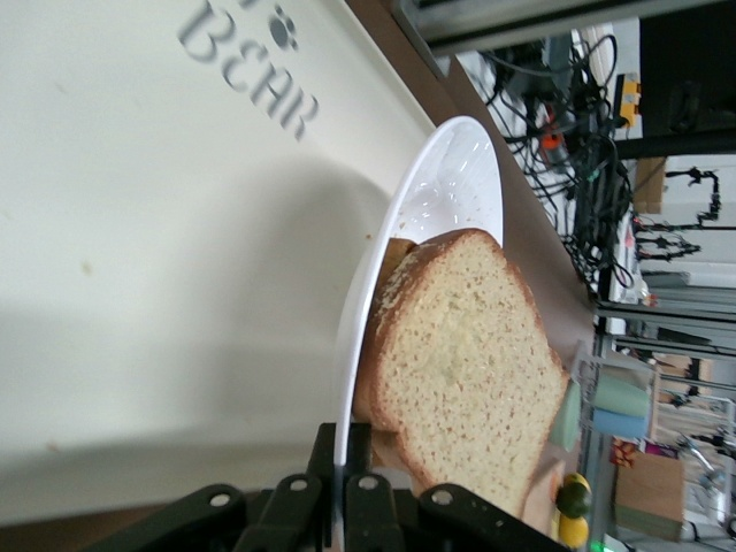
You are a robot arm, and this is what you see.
Input: Identify whichever of the point at (666, 89) and the point at (33, 481) lies farther from the camera.
Output: the point at (666, 89)
Input: Identify whichever of the point at (269, 454) and the point at (133, 492) lies farther from the camera.
Output: the point at (269, 454)
Input: Identify whichever of the point at (573, 79) and the point at (554, 377) lies farther from the camera.
Output: the point at (573, 79)
Input: Give me the range from the camera to the point at (60, 332).
Output: roughly 158 millimeters
